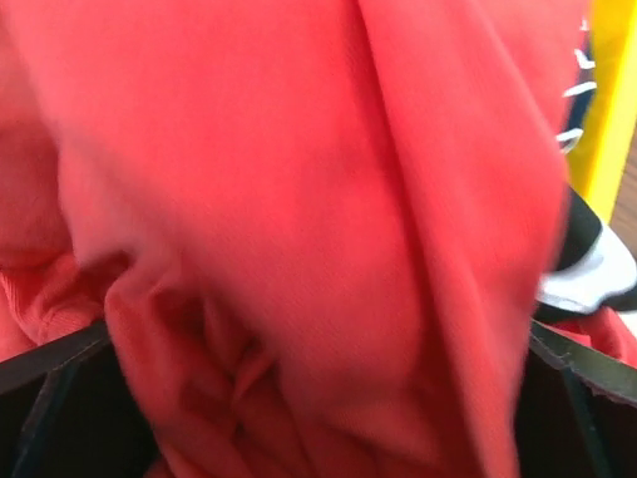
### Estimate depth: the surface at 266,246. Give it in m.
0.077 metres

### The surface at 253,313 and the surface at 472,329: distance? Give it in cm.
3.5 centimetres

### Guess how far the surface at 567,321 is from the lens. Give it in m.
0.139 metres

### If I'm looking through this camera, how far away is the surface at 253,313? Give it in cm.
7.9 centimetres

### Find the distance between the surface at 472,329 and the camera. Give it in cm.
7.6 centimetres

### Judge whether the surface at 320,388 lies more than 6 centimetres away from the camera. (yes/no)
Yes

